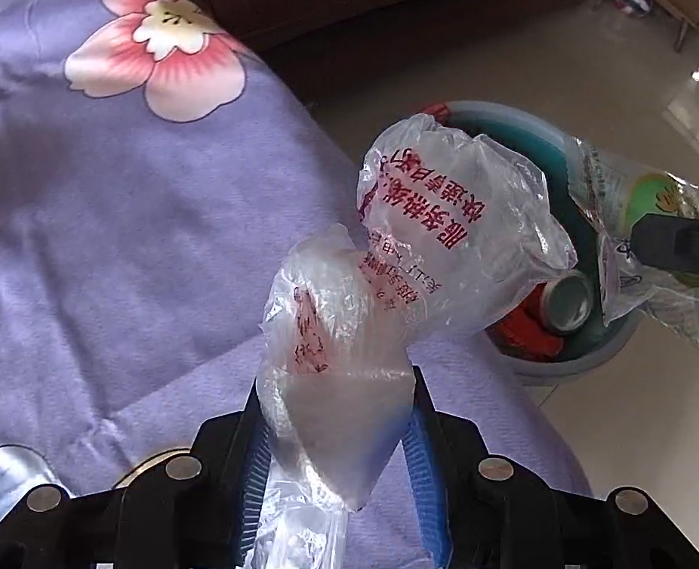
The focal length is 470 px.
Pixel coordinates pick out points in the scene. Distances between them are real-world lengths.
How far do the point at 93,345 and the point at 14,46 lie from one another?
244 millimetres

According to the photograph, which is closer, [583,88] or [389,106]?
[389,106]

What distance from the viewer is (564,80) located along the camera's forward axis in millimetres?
1069

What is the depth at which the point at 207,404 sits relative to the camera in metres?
0.17

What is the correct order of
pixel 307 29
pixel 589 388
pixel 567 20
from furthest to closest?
pixel 567 20
pixel 589 388
pixel 307 29

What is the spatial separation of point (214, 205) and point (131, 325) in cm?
6.8

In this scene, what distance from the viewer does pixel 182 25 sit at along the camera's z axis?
240 mm

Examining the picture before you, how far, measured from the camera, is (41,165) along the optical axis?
0.21 metres

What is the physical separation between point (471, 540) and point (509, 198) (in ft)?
0.28

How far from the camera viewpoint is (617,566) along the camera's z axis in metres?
0.05

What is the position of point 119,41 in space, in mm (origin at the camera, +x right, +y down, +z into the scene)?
(-145, -153, 239)

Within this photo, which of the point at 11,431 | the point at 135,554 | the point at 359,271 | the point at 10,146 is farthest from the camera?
the point at 10,146

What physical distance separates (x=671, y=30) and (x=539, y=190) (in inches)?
83.51

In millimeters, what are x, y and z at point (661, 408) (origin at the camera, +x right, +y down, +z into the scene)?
(609, 246, 733)

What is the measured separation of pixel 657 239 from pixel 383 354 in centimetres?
11.0

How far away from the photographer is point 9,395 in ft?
0.53

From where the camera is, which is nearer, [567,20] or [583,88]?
[583,88]

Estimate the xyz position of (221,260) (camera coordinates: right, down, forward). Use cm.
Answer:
(-5.6, -1.0, 19.9)

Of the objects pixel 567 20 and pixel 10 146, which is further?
pixel 567 20

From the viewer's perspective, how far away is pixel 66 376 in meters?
0.17

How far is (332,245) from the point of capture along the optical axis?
0.11 m

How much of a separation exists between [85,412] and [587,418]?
77.7 cm

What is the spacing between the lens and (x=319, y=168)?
0.22 m
